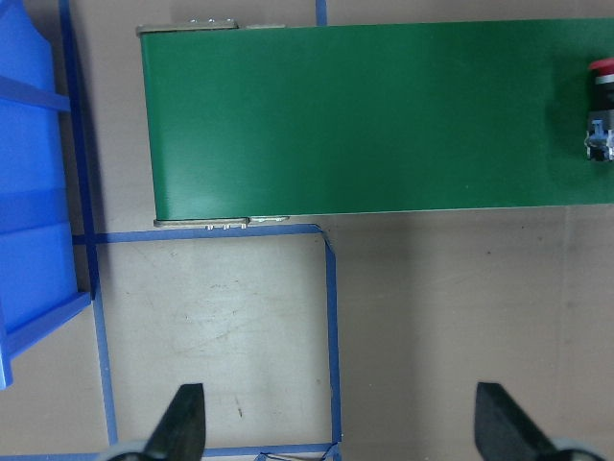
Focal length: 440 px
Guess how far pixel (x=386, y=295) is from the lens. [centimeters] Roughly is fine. 46 centimeters.
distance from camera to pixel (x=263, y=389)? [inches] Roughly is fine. 19 inches.
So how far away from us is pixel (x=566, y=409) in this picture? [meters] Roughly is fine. 0.48 meters.
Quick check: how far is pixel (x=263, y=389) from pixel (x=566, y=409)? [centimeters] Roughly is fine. 33 centimeters.
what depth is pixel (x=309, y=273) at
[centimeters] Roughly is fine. 45 centimeters.
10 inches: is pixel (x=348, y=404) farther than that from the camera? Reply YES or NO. YES.
